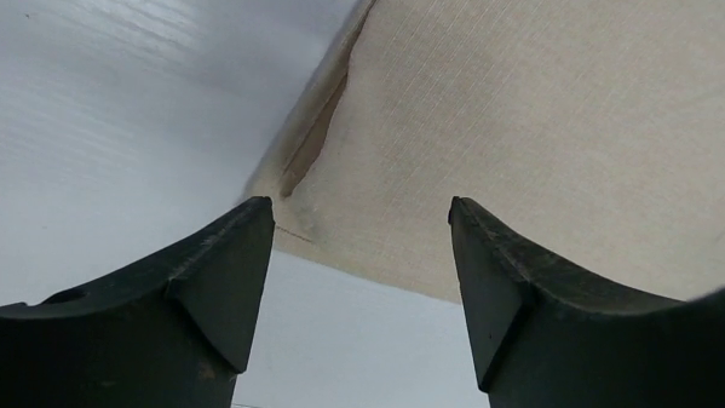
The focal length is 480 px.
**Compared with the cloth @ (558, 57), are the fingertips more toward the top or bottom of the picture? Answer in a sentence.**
The fingertips are nearer the bottom of the picture than the cloth @ (558, 57).

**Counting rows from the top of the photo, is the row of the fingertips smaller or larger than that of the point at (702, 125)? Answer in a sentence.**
The row number is larger for the fingertips.

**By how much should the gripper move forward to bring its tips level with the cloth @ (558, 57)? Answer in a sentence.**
The gripper's remaining advance to be level with the cloth @ (558, 57) is 75 millimeters.

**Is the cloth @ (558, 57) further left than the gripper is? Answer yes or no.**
no

